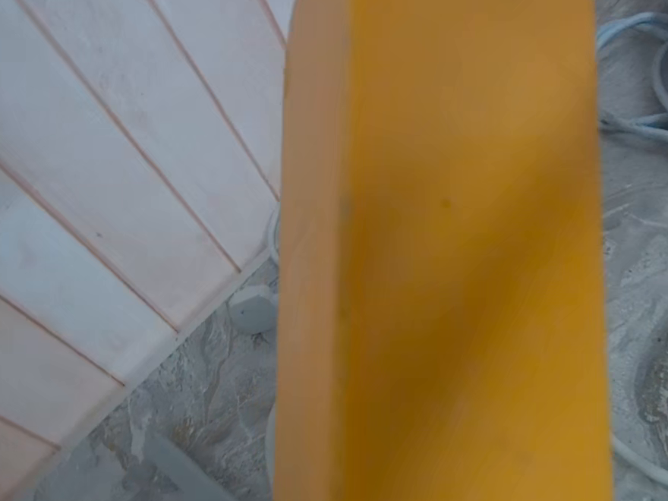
Tell me the distance between the camera and the orange power strip @ x=443, y=341. No need to be exact.
Answer: Approx. 55 millimetres
what depth is the spot at pixel x=630, y=218 at
No need to be exact.
Answer: Approx. 340 millimetres
What's the range from the camera to the spot at pixel x=338, y=385? No need to be exact.
Answer: Approx. 53 millimetres
Give me the range from the camera to the spot at pixel x=19, y=297. No need to be exact.
Answer: Approx. 383 millimetres
Camera distance of the spot at pixel x=146, y=205? No need to be exact.
Answer: Approx. 420 millimetres
Compute the depth of the spot at pixel x=438, y=486 in camera coordinates. No need to be exact.
Answer: Approx. 51 millimetres
depth of the spot at pixel x=269, y=29
No need to be exact.
Answer: Approx. 440 millimetres
Find the depth of the spot at pixel x=401, y=146. No need to be exact.
Answer: Approx. 59 millimetres
